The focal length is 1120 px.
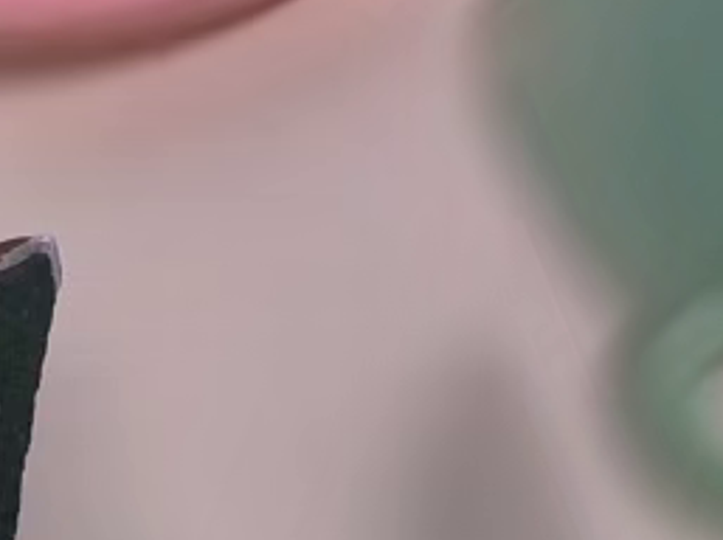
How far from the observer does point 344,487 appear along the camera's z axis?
15.1 cm

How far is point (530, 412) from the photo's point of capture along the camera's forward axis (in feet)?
0.521

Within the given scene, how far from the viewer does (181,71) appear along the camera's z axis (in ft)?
0.670

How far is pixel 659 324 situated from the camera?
16.6 cm

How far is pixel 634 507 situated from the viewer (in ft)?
0.491

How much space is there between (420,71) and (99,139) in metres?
0.059

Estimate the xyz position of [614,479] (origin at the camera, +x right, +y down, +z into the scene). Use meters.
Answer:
(0.034, 0.028, 0.152)

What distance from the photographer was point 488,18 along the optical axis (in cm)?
21.0

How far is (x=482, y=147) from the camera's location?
191mm

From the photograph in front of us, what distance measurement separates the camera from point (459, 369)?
0.163m

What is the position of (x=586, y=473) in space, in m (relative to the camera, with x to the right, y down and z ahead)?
(0.030, 0.027, 0.153)

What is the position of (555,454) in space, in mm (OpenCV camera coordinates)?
(27, 25, 155)

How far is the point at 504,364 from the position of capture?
0.164 m
